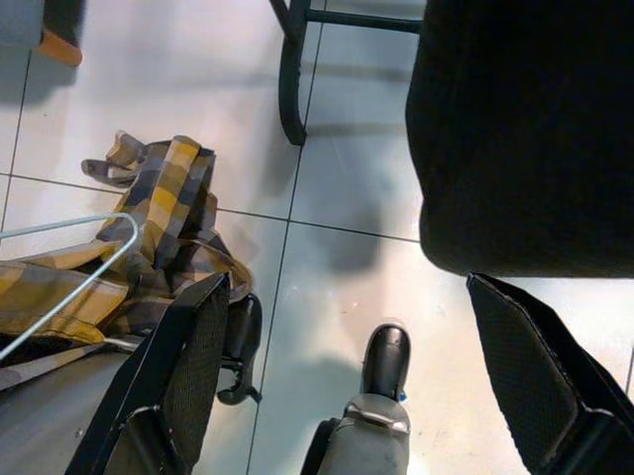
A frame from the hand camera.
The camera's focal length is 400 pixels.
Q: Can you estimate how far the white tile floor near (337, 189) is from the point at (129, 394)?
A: 24.6 in
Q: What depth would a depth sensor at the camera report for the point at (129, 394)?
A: 2.7 in
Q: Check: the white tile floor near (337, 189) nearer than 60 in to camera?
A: yes
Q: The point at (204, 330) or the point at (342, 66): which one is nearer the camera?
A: the point at (204, 330)
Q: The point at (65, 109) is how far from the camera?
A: 30.4 in
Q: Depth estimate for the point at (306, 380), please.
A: 26.6 in
